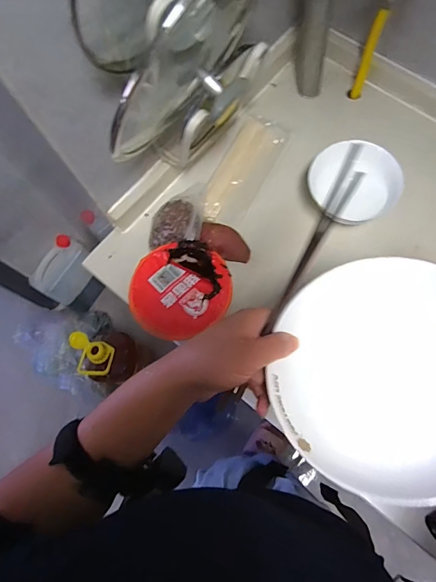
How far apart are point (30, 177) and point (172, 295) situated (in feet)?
2.43

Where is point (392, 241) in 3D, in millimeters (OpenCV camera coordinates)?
(281, -79, 607)

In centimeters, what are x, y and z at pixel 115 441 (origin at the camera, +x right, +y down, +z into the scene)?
(-8.4, 12.6, 32.9)

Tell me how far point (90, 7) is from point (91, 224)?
87.4 cm

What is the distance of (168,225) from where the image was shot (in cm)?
59.4

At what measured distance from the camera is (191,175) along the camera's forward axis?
0.69 metres

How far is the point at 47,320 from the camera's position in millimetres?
1457

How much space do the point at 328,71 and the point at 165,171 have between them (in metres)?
0.34

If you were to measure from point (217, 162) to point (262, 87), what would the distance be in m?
0.18

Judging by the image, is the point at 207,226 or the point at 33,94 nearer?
the point at 33,94

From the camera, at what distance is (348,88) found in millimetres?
708

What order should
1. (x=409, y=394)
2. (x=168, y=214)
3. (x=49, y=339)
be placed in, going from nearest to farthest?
(x=409, y=394) → (x=168, y=214) → (x=49, y=339)

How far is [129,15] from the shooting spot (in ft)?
1.49

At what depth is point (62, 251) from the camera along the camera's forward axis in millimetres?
1274

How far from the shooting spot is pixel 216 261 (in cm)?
54.7

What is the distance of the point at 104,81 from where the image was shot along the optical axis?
19.58 inches

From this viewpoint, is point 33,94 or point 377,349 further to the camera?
point 33,94

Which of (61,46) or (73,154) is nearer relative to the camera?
(61,46)

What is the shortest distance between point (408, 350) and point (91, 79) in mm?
457

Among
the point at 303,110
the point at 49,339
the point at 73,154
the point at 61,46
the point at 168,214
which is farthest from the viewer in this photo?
the point at 49,339

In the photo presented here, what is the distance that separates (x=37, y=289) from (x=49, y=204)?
28.8 centimetres

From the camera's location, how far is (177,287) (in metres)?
0.55

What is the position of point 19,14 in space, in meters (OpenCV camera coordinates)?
(-0.177, -0.250, 0.385)
